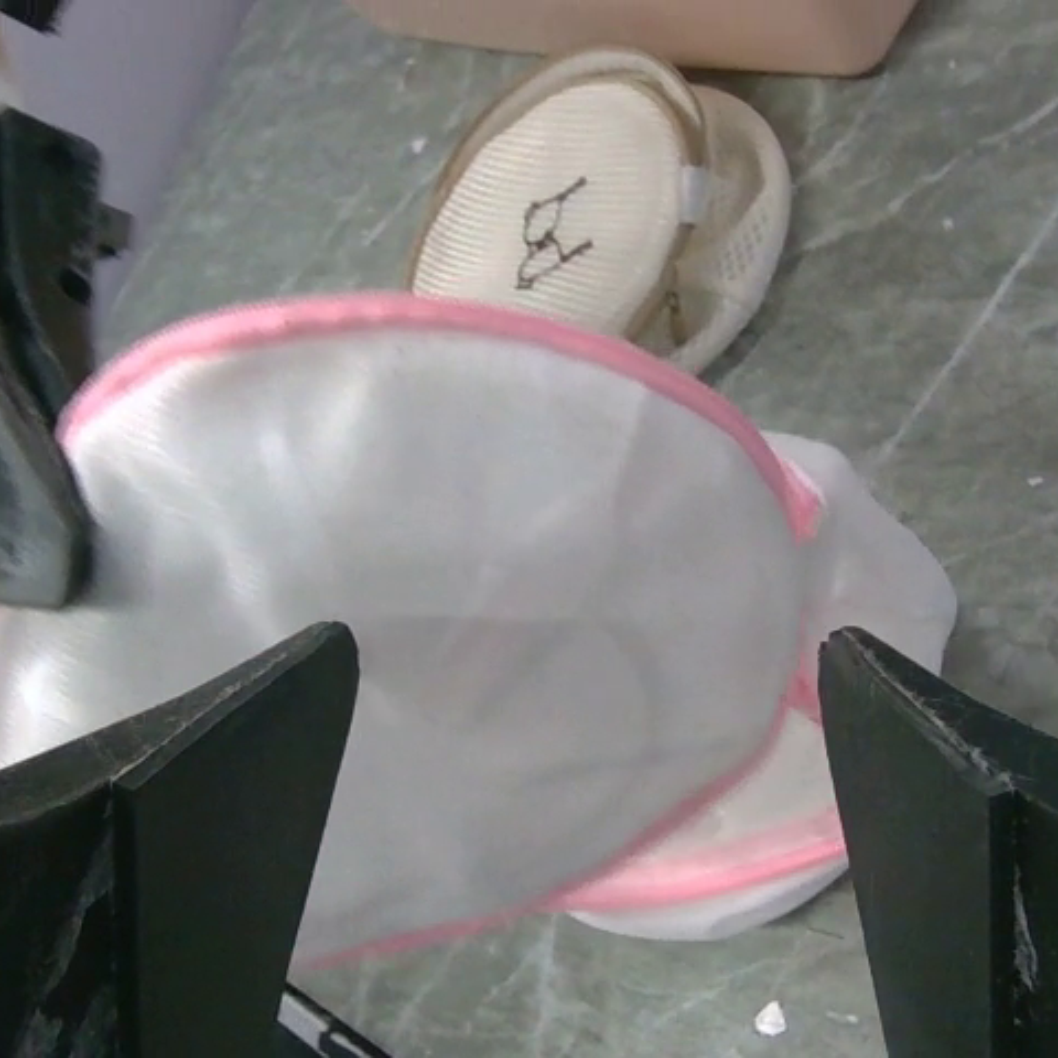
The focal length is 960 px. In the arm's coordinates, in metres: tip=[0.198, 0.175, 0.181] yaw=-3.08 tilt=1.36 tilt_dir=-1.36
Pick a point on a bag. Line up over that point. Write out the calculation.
Bag: at (444, 552)
Spot straight below the gripper: (631, 664)
Offset right in the image: about -0.011 m
Offset up in the image: about 0.012 m
Image right, in the arm's axes = (cos(yaw), sin(yaw)) = (cos(-3.08), sin(-3.08)) = (-0.998, -0.062)
Image up, in the arm's axes = (-sin(yaw), cos(yaw)) = (0.062, -0.998)
Move = offset right * image right + offset up * image up = -0.011 * (-0.998, -0.062) + 0.012 * (0.062, -0.998) = (0.012, -0.011) m
Goal = tip + move = (0.198, 0.175) + (0.012, -0.011) = (0.210, 0.164) m
Distance to move = sqrt(0.012^2 + (-0.011)^2) = 0.016 m
Already lined up (within 0.02 m)? 0.016 < 0.02, so yes
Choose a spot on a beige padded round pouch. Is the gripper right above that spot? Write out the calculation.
Beige padded round pouch: at (598, 199)
Spot straight below the gripper: (631, 664)
Offset right in the image: about -0.098 m
Offset up in the image: about 0.251 m
Image right, in the arm's axes = (cos(yaw), sin(yaw)) = (cos(-3.08), sin(-3.08)) = (-0.998, -0.062)
Image up, in the arm's axes = (-sin(yaw), cos(yaw)) = (0.062, -0.998)
Move = offset right * image right + offset up * image up = -0.098 * (-0.998, -0.062) + 0.251 * (0.062, -0.998) = (0.113, -0.244) m
Goal = tip + move = (0.198, 0.175) + (0.113, -0.244) = (0.311, -0.069) m
Distance to move = sqrt(0.113^2 + (-0.244)^2) = 0.269 m
Lined up (within 0.02 m)? 0.269 >= 0.02, so no
